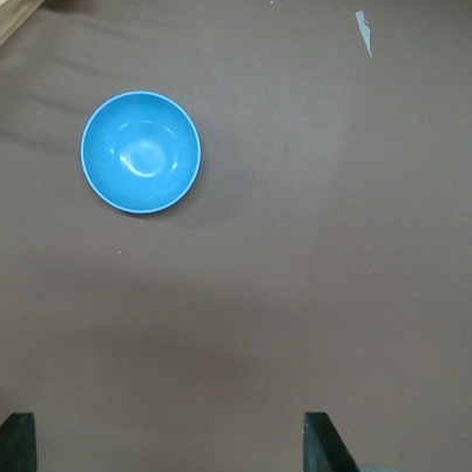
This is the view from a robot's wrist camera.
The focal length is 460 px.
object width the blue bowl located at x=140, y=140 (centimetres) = 13
